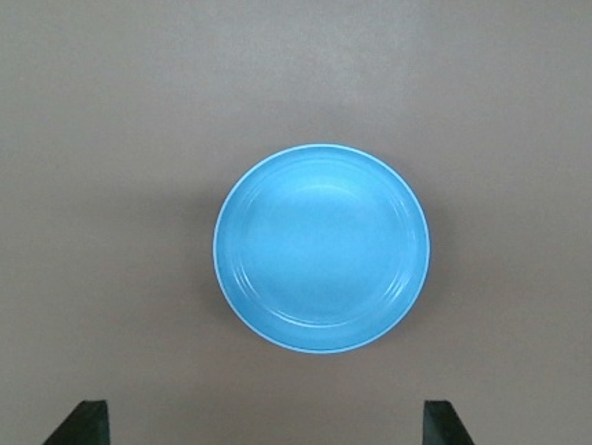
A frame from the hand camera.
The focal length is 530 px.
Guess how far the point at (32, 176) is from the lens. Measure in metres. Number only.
0.50
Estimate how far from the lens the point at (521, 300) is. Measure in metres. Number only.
0.52
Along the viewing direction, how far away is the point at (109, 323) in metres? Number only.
0.53
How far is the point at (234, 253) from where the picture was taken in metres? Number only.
0.50
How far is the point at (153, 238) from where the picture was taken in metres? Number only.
0.51
